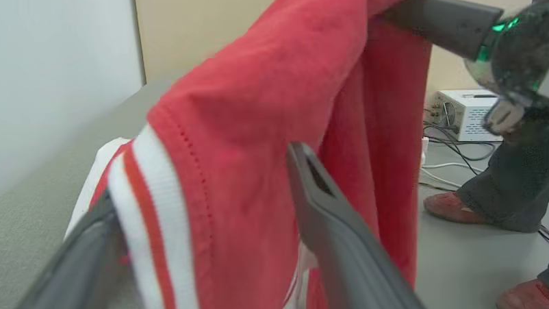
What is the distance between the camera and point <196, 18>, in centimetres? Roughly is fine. Depth: 118 centimetres.
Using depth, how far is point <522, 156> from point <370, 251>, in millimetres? The distance is about 966 millimetres.
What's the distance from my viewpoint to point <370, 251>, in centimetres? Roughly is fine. Roughly 8 centimetres.
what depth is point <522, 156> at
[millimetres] I'd estimate 875 millimetres.
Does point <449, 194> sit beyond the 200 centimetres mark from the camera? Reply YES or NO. NO.
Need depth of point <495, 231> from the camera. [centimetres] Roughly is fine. About 101 centimetres from the camera.
